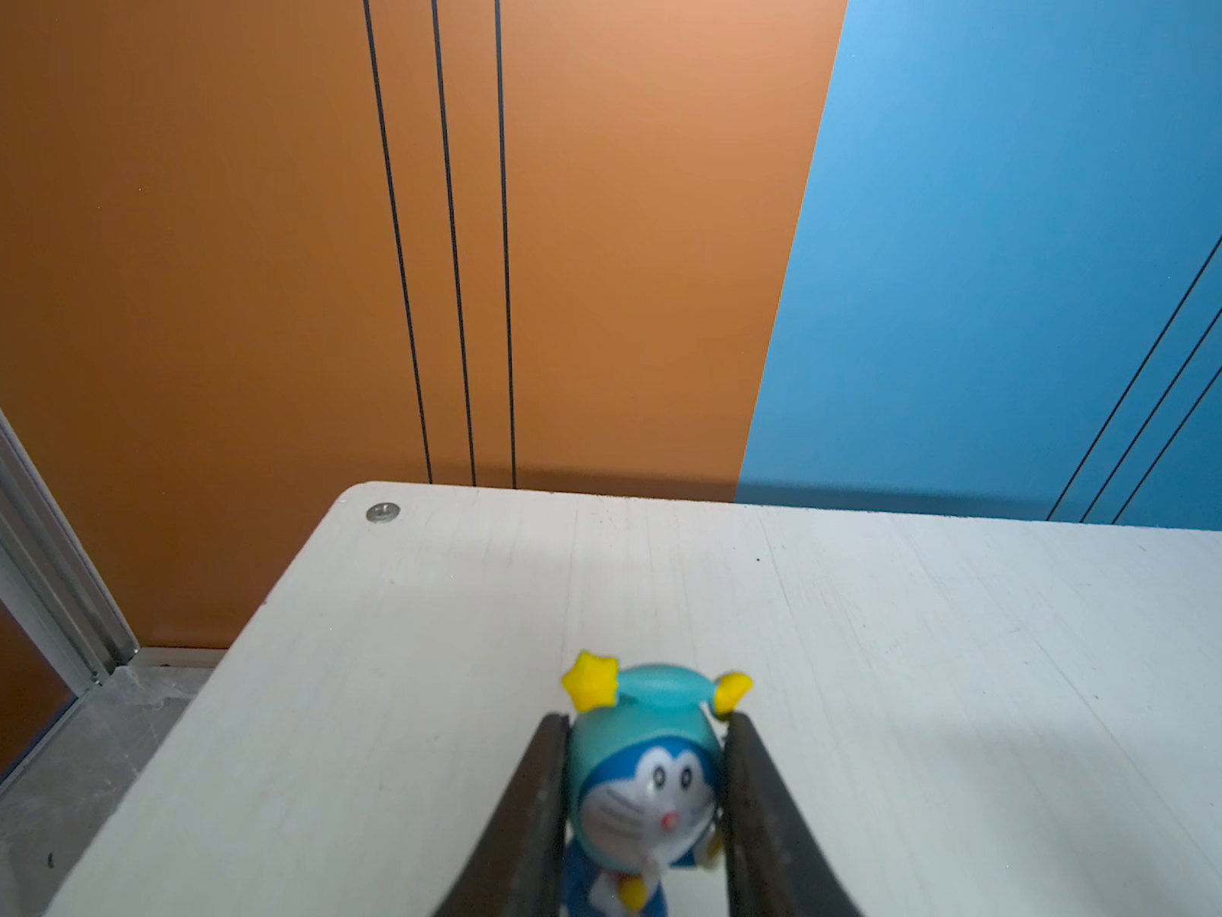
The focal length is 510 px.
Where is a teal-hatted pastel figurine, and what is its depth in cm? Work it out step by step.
Location: (641, 746)
Endpoints: (568, 783), (717, 803)
Size in pixels = √((717 − 568)² + (803 − 783)²) = 150 px
Real size ≈ 2.3 cm
Distance = focal length × real size / size in pixels = 510 × 2.3 / 150 = 7.8 cm
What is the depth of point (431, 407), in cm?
41.7
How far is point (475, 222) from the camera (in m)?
0.346
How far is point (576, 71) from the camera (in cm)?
30.6
